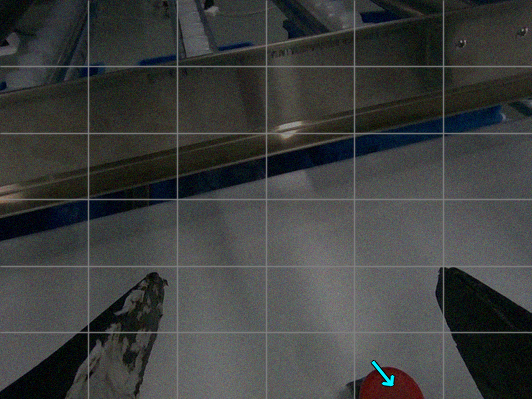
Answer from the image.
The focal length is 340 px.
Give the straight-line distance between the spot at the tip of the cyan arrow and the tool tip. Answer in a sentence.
The gap is 14.0 cm.
